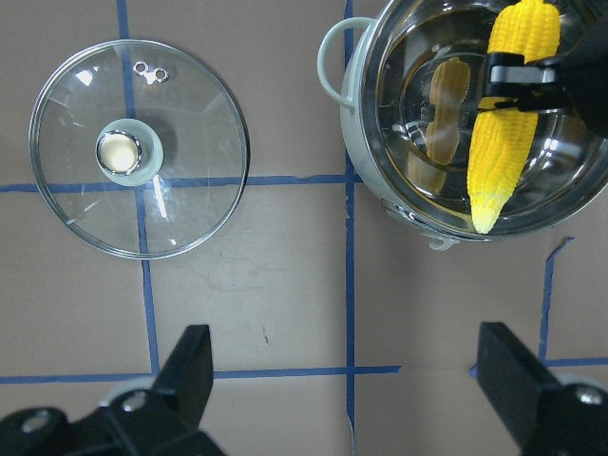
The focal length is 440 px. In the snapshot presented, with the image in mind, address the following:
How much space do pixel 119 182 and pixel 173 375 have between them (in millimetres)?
401

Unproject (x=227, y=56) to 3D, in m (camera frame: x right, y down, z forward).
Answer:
(-0.092, -0.185, 0.482)

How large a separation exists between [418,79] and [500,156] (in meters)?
0.14

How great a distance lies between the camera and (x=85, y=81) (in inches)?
19.18

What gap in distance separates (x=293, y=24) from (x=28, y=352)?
1.637 feet

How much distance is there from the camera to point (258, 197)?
1.665ft

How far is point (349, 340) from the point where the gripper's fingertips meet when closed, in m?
0.39

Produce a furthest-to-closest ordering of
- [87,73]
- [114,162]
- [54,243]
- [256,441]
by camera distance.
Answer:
[256,441] > [54,243] > [87,73] > [114,162]

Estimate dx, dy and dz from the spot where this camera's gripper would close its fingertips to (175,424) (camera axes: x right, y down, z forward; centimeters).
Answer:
(-3.9, 0.1, -7.1)

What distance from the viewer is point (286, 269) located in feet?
1.71

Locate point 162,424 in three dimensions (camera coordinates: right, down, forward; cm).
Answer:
(-3.0, 4.0, 8.9)

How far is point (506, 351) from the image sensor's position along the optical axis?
12.3cm

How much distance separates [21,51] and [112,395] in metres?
0.41

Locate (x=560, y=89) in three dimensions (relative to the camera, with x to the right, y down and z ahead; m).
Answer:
(0.164, -0.090, 0.292)

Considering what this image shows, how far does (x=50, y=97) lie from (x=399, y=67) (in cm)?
37.8

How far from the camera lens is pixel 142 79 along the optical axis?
0.49 meters

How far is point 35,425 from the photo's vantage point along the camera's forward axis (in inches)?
3.56

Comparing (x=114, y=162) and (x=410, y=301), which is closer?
(x=114, y=162)

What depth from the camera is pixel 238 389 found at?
546 millimetres

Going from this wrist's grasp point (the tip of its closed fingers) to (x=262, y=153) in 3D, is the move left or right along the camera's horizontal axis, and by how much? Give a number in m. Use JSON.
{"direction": "left", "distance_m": 0.067}

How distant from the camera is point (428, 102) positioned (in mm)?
440

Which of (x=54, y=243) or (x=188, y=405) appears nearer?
(x=188, y=405)

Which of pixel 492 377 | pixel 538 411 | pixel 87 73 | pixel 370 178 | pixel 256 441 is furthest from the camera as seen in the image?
pixel 256 441

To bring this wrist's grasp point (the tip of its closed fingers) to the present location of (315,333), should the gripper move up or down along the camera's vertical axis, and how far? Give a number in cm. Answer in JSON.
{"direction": "down", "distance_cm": 9.0}

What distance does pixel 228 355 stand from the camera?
53.9cm

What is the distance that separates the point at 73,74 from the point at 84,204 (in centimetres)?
14.4

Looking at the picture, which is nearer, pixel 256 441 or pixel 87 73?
pixel 87 73
